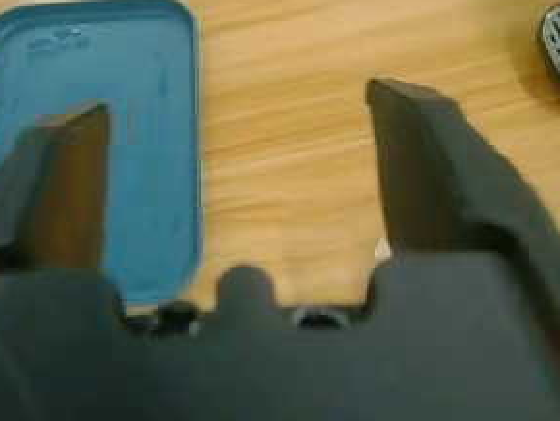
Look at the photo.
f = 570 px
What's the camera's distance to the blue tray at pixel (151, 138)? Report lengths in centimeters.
40.5 cm or so.
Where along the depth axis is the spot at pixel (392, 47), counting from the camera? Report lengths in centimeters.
I'd estimate 42.8 cm.
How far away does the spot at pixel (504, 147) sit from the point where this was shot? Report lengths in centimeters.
40.6 cm, roughly.
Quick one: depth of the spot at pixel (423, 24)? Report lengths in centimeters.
About 43.3 cm from the camera.
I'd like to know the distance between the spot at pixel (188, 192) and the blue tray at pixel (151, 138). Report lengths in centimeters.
Estimated: 5.0 cm.
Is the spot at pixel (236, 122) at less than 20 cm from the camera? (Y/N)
N
